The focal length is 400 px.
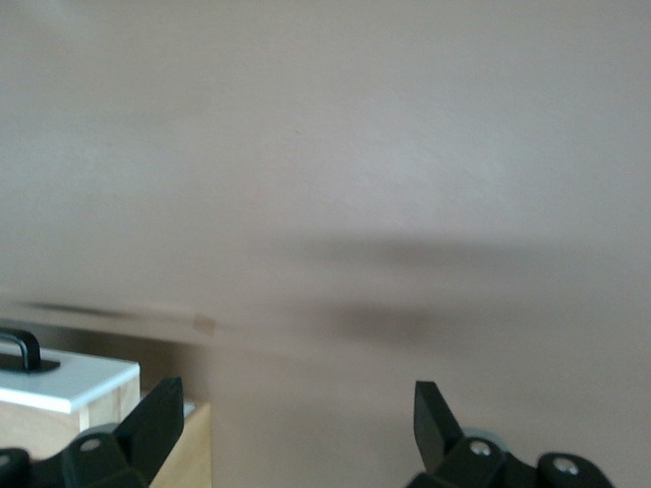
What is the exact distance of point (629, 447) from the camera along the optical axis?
1.305 ft

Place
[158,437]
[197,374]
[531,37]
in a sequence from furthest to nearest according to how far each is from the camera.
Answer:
[197,374] → [531,37] → [158,437]

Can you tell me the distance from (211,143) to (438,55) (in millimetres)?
269

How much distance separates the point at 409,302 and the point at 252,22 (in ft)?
1.167

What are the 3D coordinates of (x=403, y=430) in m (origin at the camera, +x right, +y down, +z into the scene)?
(0.086, 0.212, 0.449)

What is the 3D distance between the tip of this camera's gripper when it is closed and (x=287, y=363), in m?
0.321

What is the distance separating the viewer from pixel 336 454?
18.55 inches

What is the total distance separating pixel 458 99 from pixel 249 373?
393 millimetres

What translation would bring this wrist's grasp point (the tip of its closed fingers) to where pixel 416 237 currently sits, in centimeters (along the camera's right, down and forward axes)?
(10.5, -6.9, 25.8)

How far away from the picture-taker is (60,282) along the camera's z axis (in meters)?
0.534

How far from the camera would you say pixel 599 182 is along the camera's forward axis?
1.236 ft

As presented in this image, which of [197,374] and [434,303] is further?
[197,374]

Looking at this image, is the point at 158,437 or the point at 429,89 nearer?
the point at 158,437

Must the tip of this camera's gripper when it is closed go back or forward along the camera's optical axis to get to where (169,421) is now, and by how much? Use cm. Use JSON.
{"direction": "back", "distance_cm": 2.6}

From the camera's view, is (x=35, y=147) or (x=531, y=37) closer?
(x=531, y=37)

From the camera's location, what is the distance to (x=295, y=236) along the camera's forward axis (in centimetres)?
45.2

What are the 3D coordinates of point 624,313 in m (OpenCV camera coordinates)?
(0.292, 0.067, 0.385)

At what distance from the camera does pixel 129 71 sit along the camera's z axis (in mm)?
475

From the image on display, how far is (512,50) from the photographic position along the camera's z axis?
381mm

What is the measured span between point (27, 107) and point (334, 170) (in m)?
0.422

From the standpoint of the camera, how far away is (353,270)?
44.1 centimetres

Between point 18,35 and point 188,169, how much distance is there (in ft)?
0.967

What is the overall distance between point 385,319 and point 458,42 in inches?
11.74

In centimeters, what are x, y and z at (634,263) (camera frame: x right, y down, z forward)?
(29.7, 1.8, 37.8)

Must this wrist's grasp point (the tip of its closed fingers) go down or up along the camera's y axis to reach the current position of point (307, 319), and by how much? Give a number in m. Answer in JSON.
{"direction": "down", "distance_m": 0.027}

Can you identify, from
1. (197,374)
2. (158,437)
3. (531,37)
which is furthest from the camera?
(197,374)

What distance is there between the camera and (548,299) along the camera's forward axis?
0.399 m
